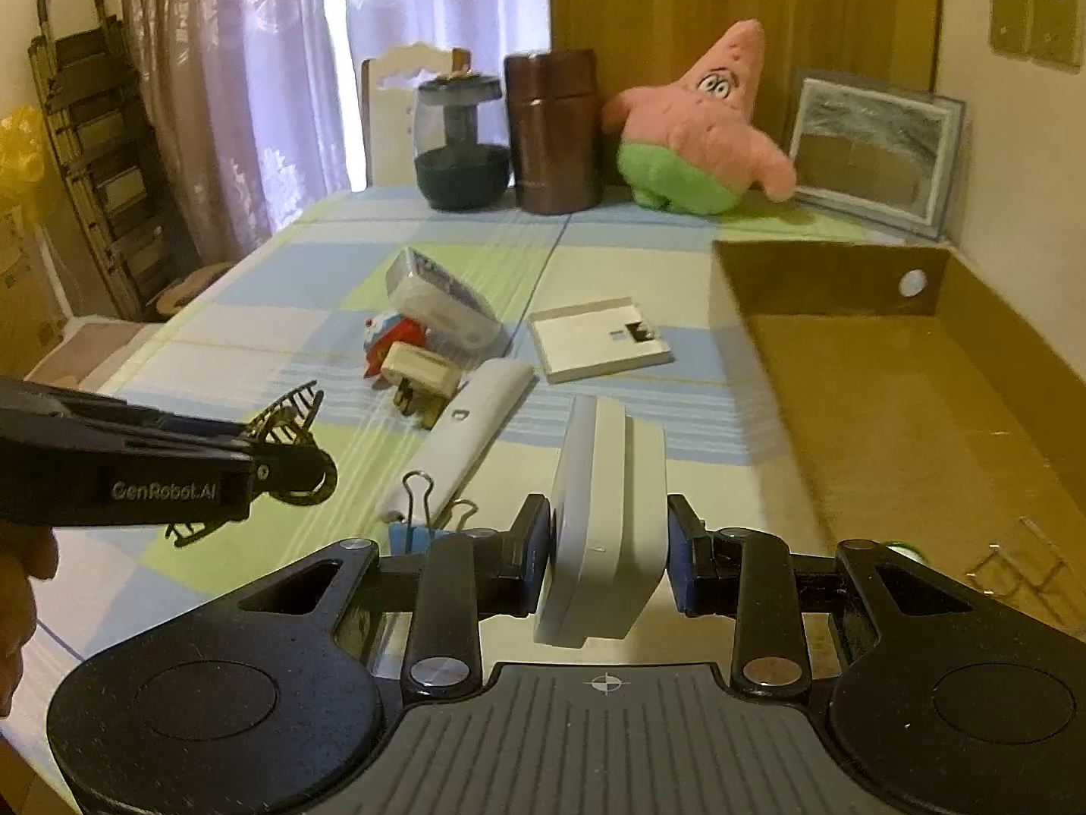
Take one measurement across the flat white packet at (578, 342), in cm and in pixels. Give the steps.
True span ≈ 8.8 cm
Edges: (537, 350), (653, 328)
Span in the image = √((653 − 537)² + (350 − 328)²) = 118 px
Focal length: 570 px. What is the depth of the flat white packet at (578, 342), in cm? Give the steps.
Distance from the camera = focal length × true span ÷ span in the image = 570 × 8.8 ÷ 118 = 42.5 cm
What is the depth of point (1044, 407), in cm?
28.8
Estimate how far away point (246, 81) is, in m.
1.38
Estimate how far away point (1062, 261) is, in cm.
36.5
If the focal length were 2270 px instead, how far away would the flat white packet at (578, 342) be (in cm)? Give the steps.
Distance from the camera = focal length × true span ÷ span in the image = 2270 × 8.8 ÷ 118 = 169.3 cm
